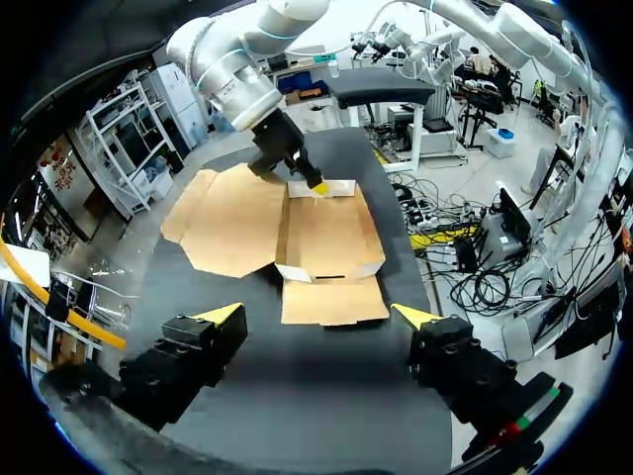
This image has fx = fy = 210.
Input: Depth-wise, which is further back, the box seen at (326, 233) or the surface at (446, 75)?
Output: The surface at (446, 75)
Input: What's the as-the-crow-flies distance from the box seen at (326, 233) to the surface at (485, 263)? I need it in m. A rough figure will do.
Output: Approx. 0.99 m
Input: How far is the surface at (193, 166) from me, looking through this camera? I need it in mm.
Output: Approx. 2711 mm
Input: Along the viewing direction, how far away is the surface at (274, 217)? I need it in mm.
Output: Approx. 321 mm
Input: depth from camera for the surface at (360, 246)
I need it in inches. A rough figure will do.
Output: Approx. 14 in
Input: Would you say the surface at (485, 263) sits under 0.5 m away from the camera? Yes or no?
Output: No
